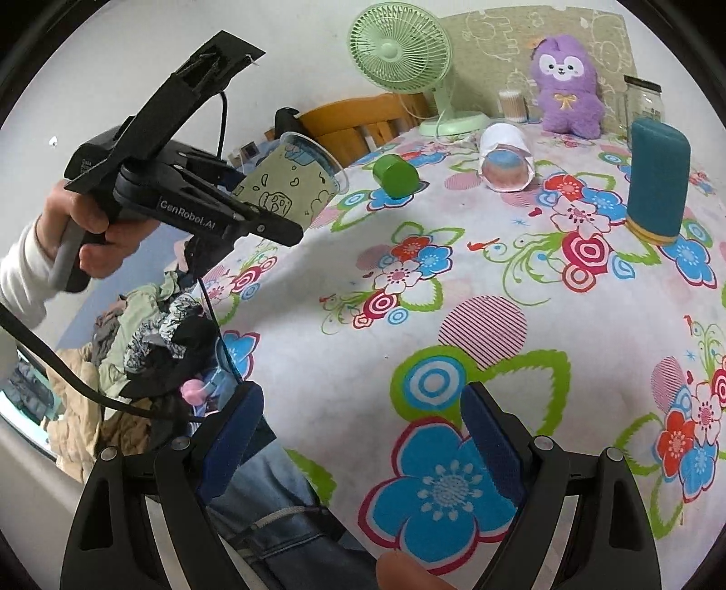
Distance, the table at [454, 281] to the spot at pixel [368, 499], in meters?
Approx. 0.163 meters.
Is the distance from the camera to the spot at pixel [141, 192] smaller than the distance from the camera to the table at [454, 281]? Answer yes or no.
Yes.
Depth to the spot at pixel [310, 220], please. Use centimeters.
Approx. 20.0 centimeters.
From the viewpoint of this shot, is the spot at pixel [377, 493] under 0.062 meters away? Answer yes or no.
No.
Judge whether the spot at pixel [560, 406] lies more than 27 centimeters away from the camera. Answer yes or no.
No.
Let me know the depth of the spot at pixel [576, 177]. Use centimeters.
Approx. 23.8 centimeters.
